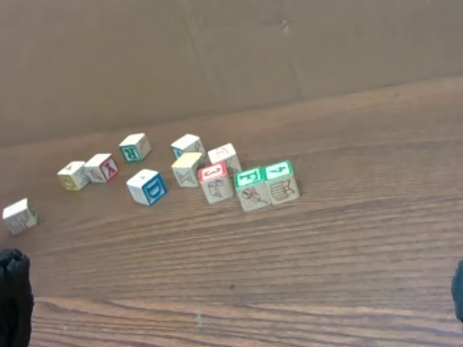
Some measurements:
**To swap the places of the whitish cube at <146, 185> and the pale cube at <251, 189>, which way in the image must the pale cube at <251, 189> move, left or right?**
Left

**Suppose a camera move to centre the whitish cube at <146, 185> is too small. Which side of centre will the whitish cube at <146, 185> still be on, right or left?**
Left

